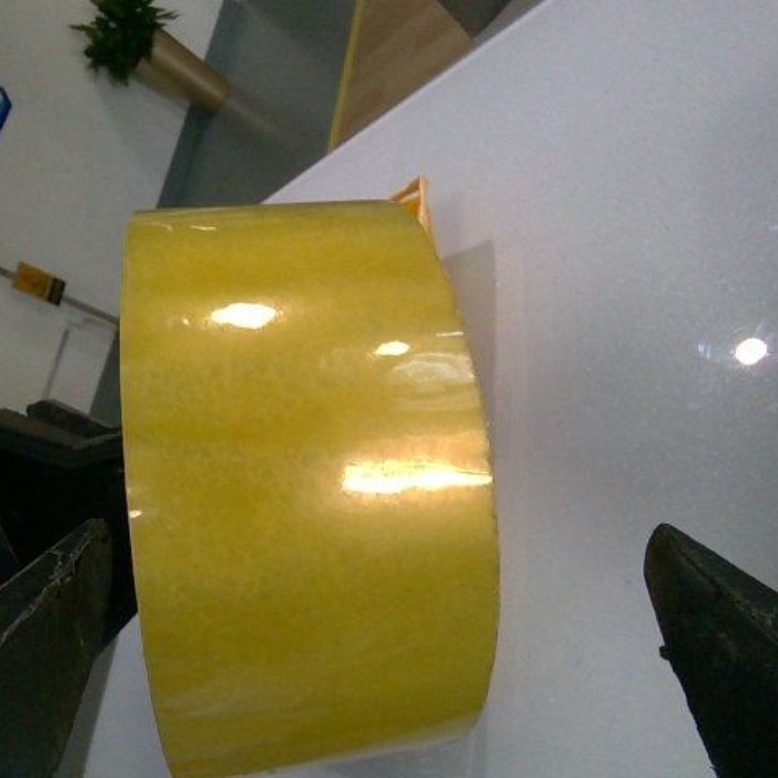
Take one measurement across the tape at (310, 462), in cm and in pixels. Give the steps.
Actual size ≈ 4.8 cm
Opposite edges: (128, 499), (488, 466)
Size in the image = √((488 − 128)² + (499 − 466)²) = 362 px
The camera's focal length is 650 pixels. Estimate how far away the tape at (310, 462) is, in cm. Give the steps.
Distance = focal length × actual size / size in the image = 650 × 4.8 / 362 = 8.6 cm
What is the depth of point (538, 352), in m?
0.442
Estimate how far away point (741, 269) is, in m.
0.353
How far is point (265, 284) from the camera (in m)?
0.094
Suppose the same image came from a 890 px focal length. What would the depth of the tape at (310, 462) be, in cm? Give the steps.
Distance = focal length × actual size / size in the image = 890 × 4.8 / 362 = 11.8 cm
